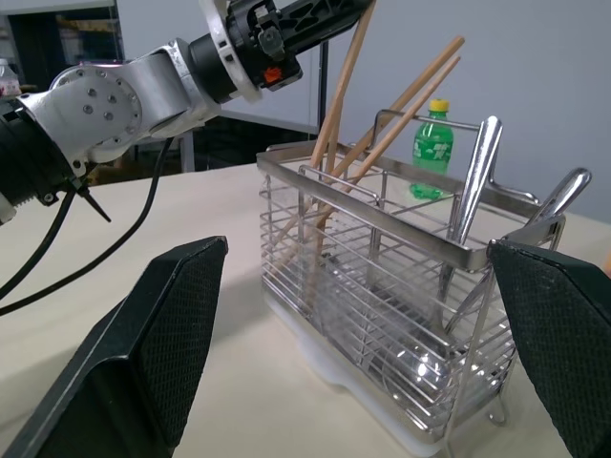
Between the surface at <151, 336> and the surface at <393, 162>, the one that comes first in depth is the surface at <151, 336>.
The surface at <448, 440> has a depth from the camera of 22.5 centimetres.
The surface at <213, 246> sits 9.0 centimetres from the camera.
